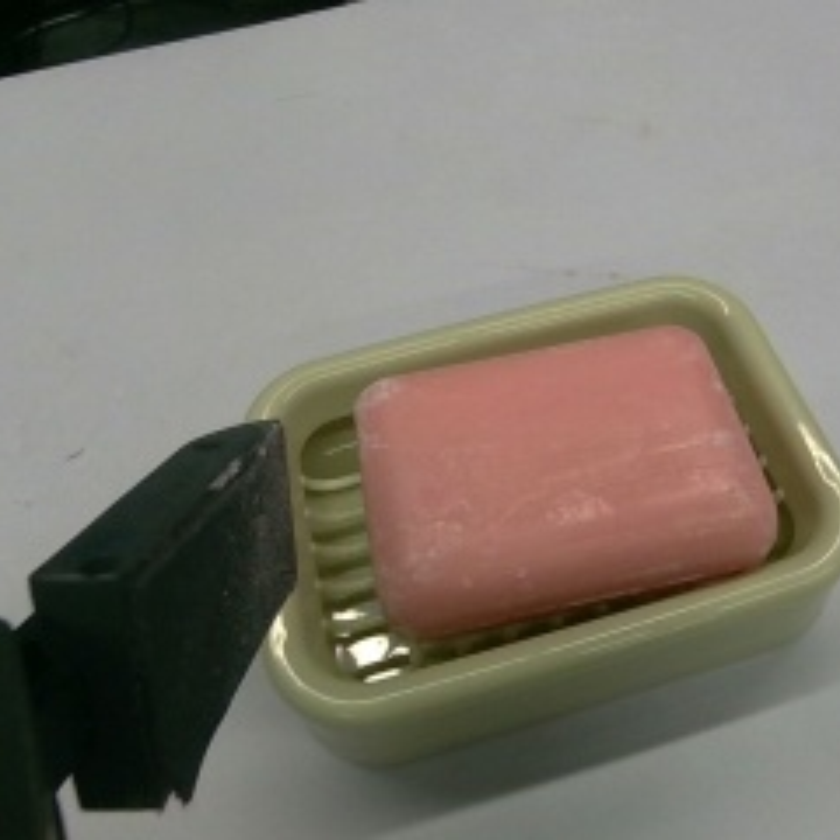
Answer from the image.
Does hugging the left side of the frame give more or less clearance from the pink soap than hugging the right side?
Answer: more
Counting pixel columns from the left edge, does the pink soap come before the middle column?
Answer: no
